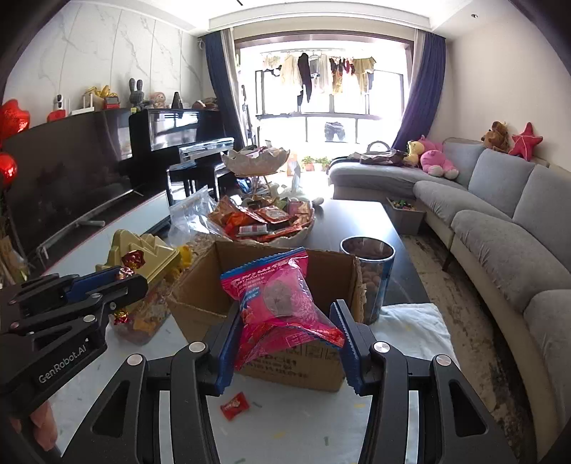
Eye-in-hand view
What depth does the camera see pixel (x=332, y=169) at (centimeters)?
roughly 184.0 cm

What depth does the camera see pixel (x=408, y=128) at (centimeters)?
roughly 205.2 cm

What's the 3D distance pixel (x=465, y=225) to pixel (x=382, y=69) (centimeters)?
roughly 310.0 cm

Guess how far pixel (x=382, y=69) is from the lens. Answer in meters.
roughly 2.361 m

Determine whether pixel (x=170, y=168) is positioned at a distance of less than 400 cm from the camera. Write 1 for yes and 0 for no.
1

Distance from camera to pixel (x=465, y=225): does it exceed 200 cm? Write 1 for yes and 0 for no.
0

